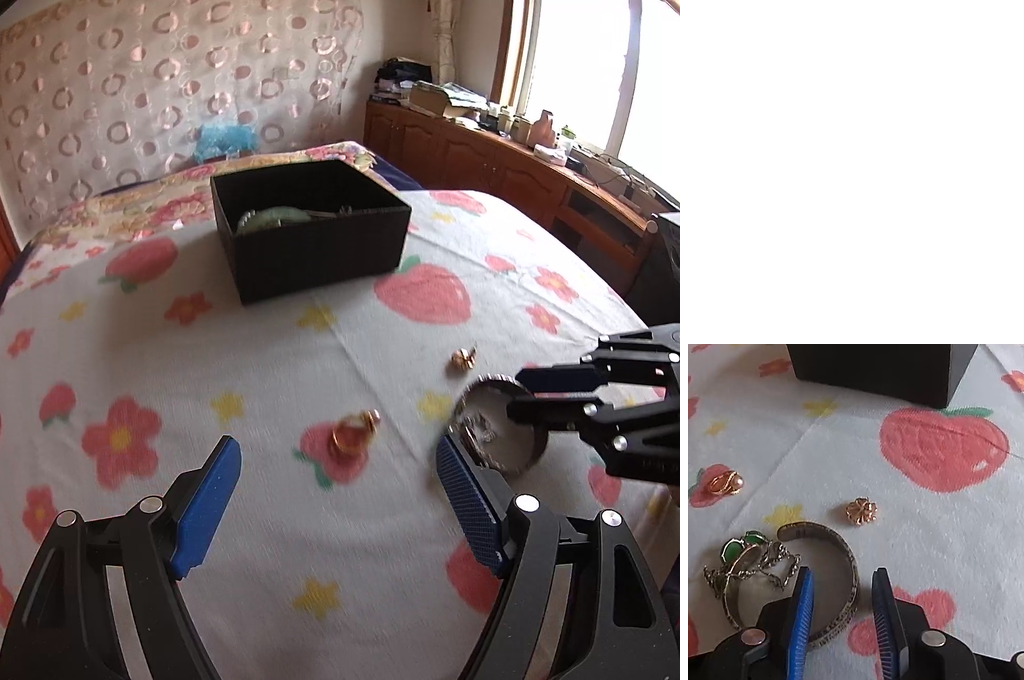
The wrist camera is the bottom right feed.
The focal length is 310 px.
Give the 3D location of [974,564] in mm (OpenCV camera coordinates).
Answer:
(52, 23, 130)

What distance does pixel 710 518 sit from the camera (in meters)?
0.16

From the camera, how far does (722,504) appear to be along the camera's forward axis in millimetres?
167

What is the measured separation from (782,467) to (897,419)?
0.08 m

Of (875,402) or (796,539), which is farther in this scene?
(875,402)

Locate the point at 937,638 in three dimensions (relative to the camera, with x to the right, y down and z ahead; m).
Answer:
(0.022, 0.034, 0.077)

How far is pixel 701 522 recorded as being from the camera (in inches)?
6.35

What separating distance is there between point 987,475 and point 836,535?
0.09 meters

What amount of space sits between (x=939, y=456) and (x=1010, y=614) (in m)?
0.09

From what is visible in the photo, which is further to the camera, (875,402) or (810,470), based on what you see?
(875,402)

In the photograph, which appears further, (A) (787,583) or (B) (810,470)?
(B) (810,470)

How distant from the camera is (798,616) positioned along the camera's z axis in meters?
0.09

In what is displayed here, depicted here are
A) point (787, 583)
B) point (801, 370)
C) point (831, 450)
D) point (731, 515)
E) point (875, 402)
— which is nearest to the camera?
point (787, 583)

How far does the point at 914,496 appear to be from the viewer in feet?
0.51

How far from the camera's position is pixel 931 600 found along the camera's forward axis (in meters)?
0.12

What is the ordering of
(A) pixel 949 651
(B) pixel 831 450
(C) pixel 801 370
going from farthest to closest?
(C) pixel 801 370
(B) pixel 831 450
(A) pixel 949 651

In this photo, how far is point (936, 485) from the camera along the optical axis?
0.517 feet

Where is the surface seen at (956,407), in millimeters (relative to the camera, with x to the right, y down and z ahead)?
(67, -69, 194)

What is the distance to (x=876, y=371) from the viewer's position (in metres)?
0.19

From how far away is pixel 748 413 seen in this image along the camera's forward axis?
217 millimetres

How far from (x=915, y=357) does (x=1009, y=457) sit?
81mm

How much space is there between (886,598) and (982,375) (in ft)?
0.65

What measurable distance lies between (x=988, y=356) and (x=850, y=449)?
16.5 centimetres
